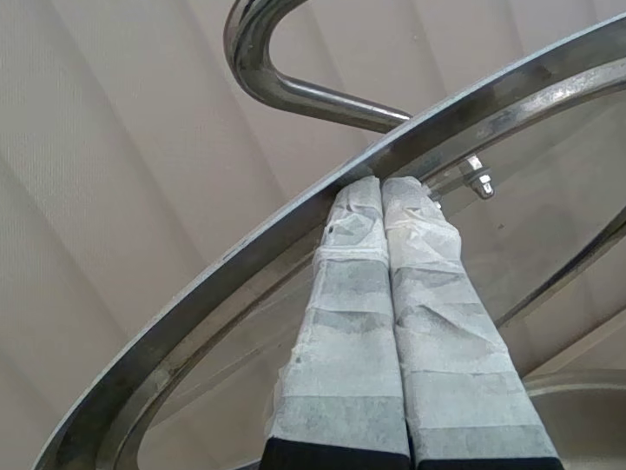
distance from camera to point (x=88, y=308)?
Answer: 40.1 cm.
If you measured straight from point (x=94, y=298) to point (x=88, y=308) with a ruler, what would you get?
Answer: 0.9 cm.
How far is it from point (x=174, y=39) over to point (x=316, y=164)?
Answer: 12.6 cm.
